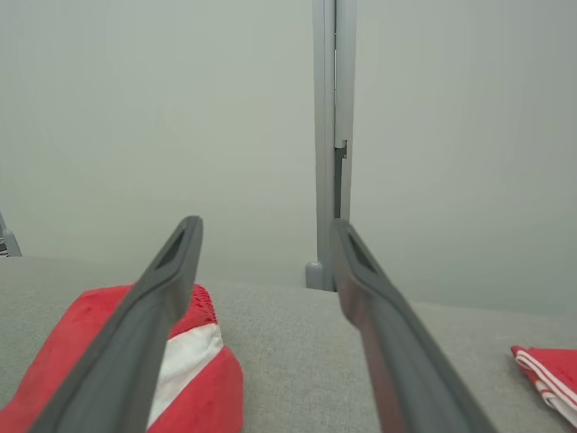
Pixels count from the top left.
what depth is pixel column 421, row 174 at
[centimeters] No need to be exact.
~59 cm
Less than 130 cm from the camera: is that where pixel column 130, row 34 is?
Yes
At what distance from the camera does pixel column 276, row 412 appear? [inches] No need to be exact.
~10 in
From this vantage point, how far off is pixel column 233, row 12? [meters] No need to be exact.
~0.56 m
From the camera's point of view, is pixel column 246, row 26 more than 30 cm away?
Yes
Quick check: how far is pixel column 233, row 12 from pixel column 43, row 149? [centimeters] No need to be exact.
~62 cm
